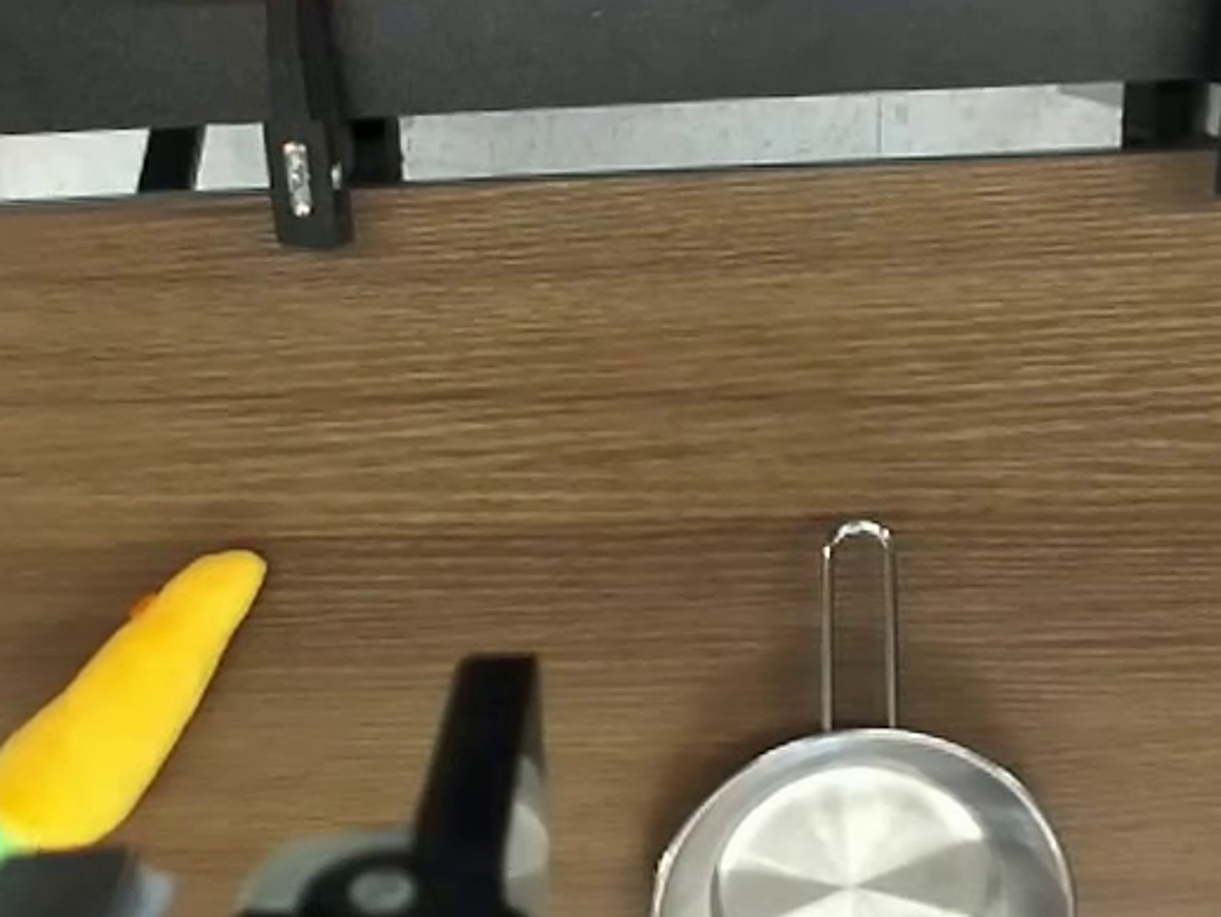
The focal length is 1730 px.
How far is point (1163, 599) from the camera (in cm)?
55.6
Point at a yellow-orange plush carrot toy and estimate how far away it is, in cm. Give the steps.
Position in the image: (86, 755)
Edge pixels: (8, 837), (266, 575)
Apparent span = sqrt((266 - 8)**2 + (837 - 575)**2) = 368 px
Physical span ~ 10.5 cm
Distance from the camera = focal length * physical span / apparent span = 1730 * 10.5 / 368 = 49.4 cm
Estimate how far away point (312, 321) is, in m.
0.519
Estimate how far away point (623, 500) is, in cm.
54.0
